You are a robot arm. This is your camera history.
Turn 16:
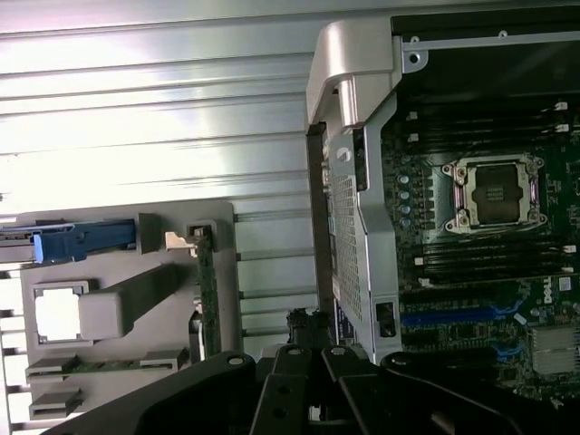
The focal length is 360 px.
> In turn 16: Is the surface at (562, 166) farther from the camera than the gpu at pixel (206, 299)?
yes
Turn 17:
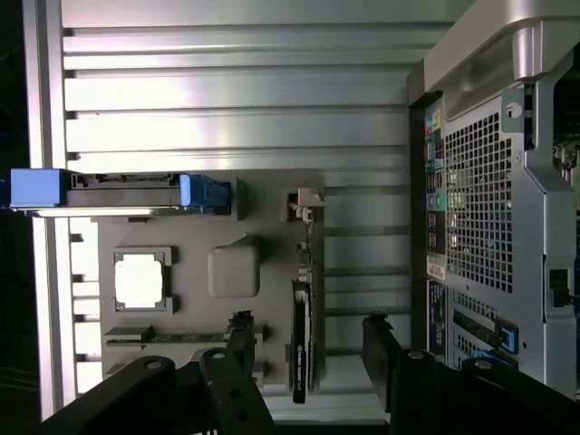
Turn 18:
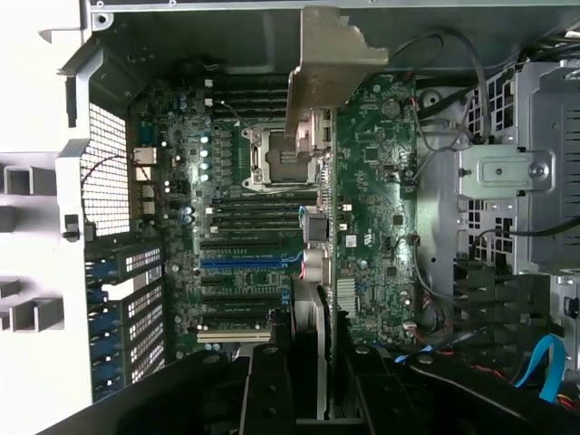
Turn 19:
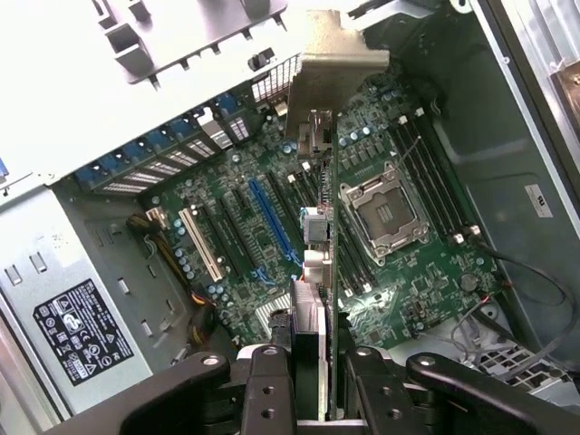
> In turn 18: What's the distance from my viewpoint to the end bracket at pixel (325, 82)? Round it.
0.11 m
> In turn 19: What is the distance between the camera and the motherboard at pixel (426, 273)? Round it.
0.40 m
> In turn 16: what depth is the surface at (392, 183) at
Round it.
0.35 m
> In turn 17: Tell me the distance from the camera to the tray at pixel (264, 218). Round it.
0.34 m
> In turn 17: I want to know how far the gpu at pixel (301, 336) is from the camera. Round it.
0.27 m
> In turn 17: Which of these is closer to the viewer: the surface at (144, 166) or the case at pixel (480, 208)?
the case at pixel (480, 208)
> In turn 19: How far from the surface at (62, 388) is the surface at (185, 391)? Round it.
0.23 m
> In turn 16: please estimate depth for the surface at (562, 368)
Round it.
0.35 m
